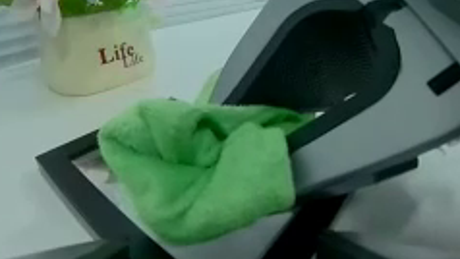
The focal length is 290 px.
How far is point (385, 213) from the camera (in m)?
0.13
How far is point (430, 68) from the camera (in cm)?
9.9
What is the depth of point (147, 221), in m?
0.11
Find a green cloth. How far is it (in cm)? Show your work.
Location: (200, 171)
Edges: (108, 167), (290, 179)
Apparent size = √((290 - 108)² + (179 - 167)²) = 182 px
Physical size ≈ 7.3 cm
Depth = focal length · physical size / apparent size = 290 · 7.3 / 182 = 11.6 cm
